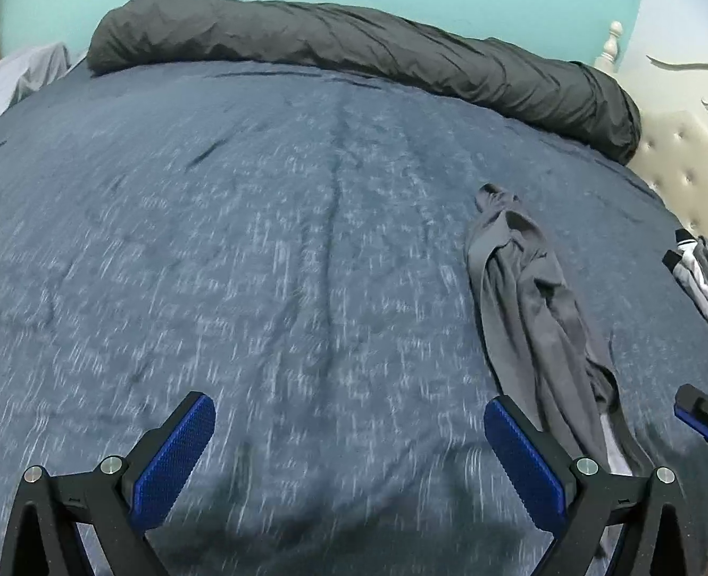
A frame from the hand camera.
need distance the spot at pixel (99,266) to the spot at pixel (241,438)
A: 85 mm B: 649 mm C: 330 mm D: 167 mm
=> D
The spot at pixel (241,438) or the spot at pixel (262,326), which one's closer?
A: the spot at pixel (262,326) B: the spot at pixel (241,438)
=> B
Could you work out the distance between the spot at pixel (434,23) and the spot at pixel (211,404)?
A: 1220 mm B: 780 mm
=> A
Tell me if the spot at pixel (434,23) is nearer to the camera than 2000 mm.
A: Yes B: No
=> A
